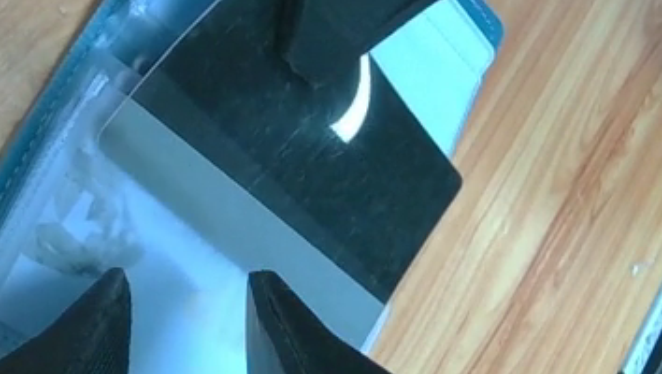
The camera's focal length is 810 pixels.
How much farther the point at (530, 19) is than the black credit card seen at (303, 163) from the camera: 8 centimetres.
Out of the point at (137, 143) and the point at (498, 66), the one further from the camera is the point at (498, 66).
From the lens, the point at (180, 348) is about 16 centimetres away.
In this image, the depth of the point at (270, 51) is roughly 16 centimetres.
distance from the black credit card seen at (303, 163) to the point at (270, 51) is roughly 3 centimetres
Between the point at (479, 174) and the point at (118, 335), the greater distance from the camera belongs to the point at (479, 174).
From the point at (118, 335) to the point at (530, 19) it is 18 centimetres.
